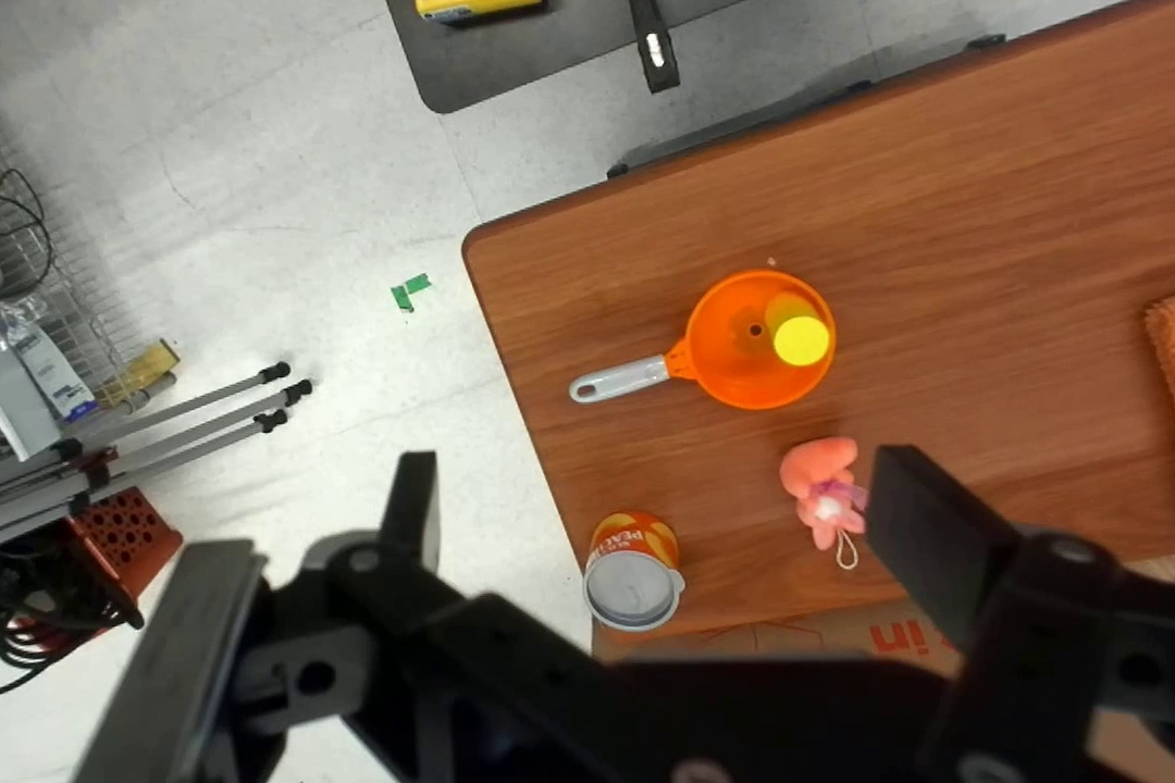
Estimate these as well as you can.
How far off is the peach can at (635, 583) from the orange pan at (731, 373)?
It's about 16.1 centimeters.

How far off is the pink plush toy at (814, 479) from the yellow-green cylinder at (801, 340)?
It's about 12.9 centimeters.

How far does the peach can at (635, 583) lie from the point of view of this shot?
56.2 centimeters.

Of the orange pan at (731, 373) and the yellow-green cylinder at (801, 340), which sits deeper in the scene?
That would be the orange pan.

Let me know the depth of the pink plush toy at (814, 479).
Depth: 53.8 centimeters.

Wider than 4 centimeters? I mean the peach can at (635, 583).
yep

